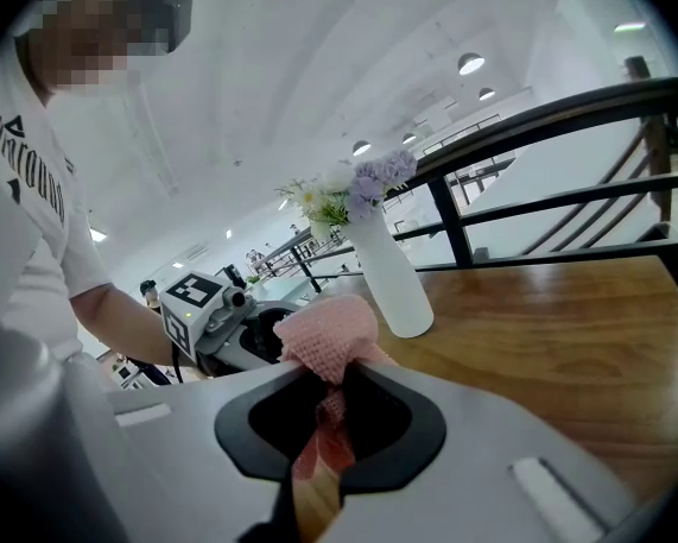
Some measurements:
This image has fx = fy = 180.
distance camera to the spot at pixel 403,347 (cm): 32.2
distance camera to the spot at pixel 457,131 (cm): 460.3
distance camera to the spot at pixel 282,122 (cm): 337.8
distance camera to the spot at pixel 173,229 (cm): 316.1
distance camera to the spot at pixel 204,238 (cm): 364.0
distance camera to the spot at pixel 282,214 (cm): 554.2
